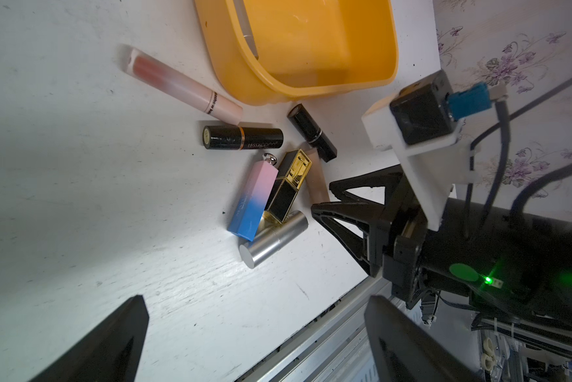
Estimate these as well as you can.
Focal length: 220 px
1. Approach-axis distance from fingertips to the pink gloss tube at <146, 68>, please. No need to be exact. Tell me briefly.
Roughly 114mm ahead of the tips.
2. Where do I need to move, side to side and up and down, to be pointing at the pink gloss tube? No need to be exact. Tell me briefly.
84mm left and 85mm up, roughly.
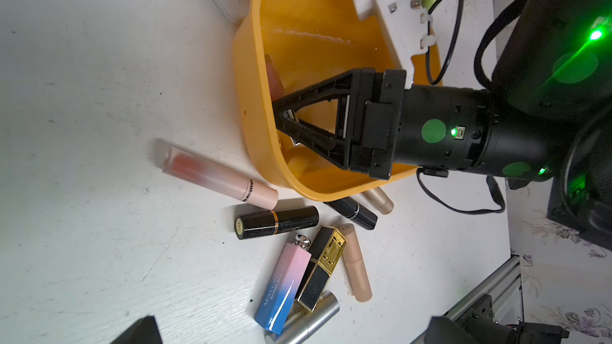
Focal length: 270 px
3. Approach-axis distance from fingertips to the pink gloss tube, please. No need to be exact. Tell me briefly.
Roughly 114mm ahead of the tips.
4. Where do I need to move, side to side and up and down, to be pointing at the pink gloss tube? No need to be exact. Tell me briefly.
73mm left and 5mm up, roughly.
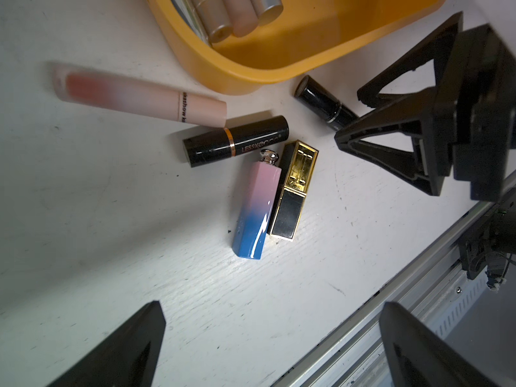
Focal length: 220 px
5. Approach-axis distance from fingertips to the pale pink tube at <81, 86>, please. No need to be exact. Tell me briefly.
Roughly 70mm ahead of the tips.
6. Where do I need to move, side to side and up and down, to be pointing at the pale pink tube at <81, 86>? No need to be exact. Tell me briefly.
110mm left and 82mm up, roughly.
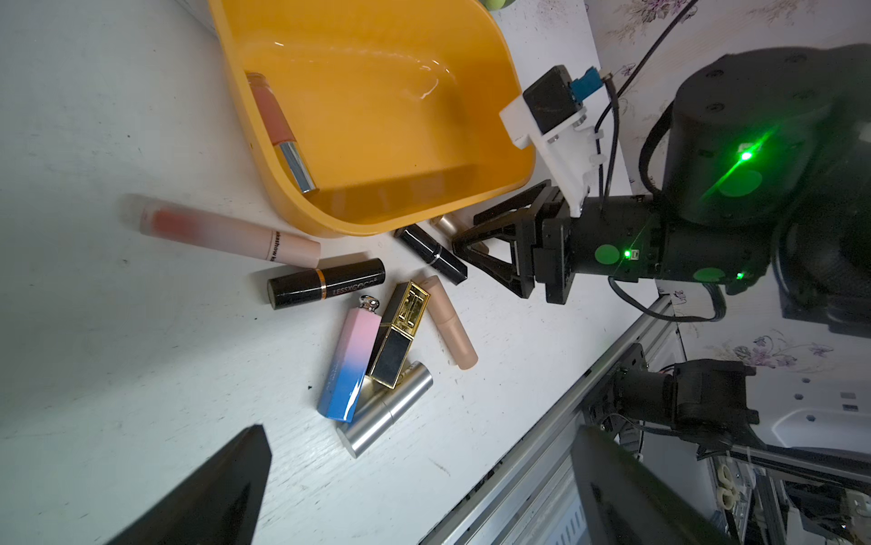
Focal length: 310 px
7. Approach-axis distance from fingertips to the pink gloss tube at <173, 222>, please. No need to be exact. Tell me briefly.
Roughly 95mm ahead of the tips.
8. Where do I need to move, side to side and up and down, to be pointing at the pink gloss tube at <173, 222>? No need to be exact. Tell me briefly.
138mm left and 35mm up, roughly.
